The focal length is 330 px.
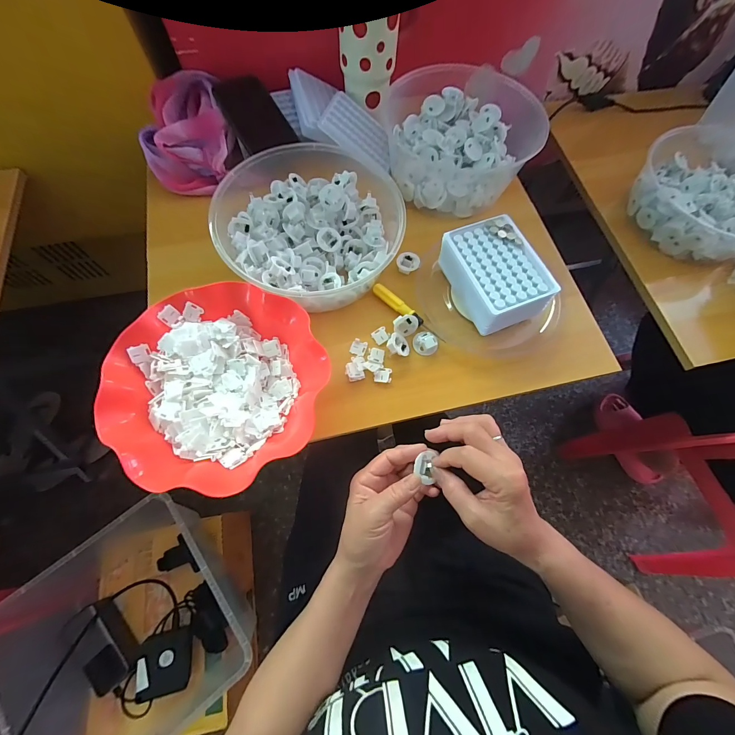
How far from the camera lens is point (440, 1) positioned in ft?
2.664

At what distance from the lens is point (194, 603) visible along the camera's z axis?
1.949ft

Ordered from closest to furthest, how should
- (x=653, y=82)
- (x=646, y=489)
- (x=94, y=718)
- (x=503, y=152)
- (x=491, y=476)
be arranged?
(x=491, y=476)
(x=503, y=152)
(x=94, y=718)
(x=653, y=82)
(x=646, y=489)

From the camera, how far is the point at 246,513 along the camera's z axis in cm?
85.0

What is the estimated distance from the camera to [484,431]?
320 millimetres

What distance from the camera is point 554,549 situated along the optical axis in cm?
29.7

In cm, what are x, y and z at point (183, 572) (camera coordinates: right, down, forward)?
(-35.3, 39.3, 63.0)

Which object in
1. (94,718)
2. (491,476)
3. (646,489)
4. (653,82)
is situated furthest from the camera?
(646,489)

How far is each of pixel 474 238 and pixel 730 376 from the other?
1.845 feet

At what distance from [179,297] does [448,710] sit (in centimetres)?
46.4

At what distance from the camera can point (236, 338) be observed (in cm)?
38.5

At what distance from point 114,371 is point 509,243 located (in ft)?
1.593

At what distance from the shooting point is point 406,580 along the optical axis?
459mm

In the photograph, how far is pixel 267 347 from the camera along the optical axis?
0.399 metres

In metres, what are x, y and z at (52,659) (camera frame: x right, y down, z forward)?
(-0.535, 0.496, 0.557)

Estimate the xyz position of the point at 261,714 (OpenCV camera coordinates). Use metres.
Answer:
(-0.096, 0.314, 0.297)

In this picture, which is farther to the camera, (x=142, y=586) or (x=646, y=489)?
(x=646, y=489)

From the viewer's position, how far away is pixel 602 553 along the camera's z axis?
872 millimetres

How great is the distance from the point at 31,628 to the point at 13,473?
543 mm

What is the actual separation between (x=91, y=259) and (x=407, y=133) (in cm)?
93.6

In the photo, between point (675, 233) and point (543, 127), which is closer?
point (543, 127)

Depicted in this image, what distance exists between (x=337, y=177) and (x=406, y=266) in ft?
0.508

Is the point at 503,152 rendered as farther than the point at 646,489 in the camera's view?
No
